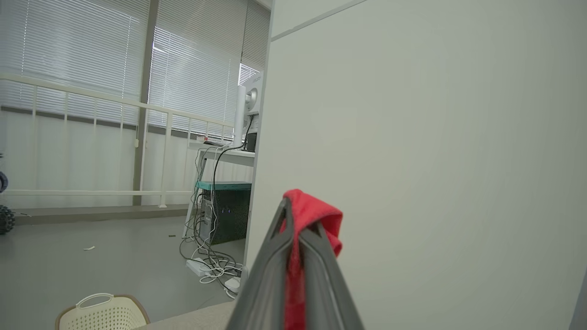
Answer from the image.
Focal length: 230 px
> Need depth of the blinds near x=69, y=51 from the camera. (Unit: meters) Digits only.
1.589
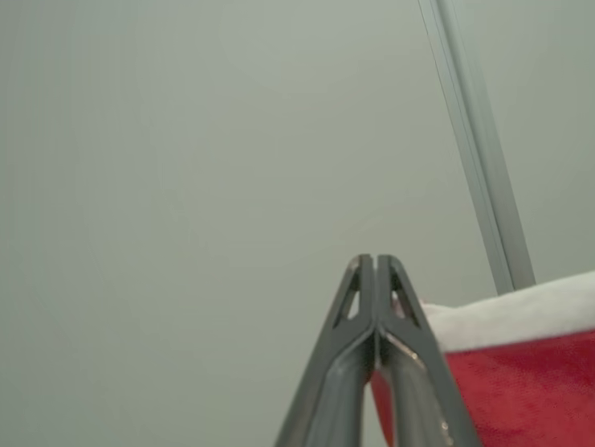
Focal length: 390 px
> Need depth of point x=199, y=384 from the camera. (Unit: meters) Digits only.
0.538
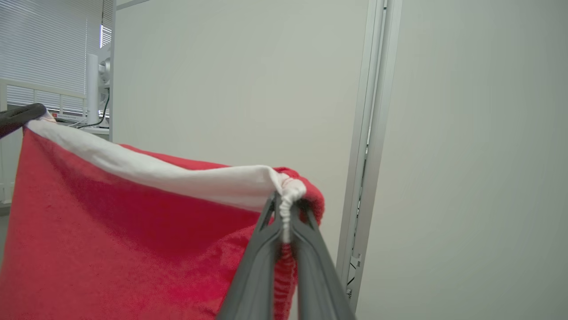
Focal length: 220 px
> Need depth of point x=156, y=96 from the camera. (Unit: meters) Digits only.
0.821
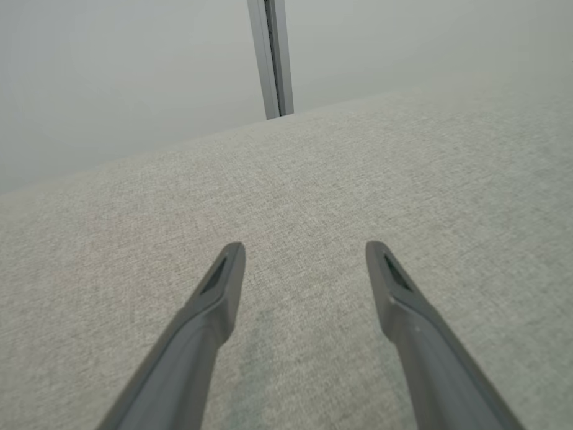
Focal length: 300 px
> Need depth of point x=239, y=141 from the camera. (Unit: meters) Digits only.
0.280
